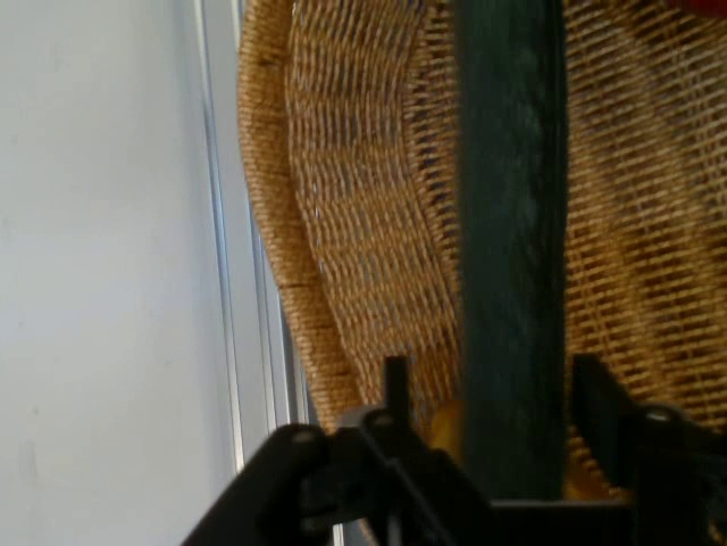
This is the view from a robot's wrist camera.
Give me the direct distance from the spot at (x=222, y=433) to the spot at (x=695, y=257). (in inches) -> About 12.2 in, straight-line.
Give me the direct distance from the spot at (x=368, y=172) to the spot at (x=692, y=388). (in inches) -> About 6.6 in, straight-line.
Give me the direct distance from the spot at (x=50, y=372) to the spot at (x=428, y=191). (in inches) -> About 10.0 in, straight-line.
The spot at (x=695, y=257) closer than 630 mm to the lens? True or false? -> true
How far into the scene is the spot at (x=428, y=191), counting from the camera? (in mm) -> Its depth is about 330 mm.
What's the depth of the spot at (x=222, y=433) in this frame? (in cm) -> 45.4 cm, roughly.
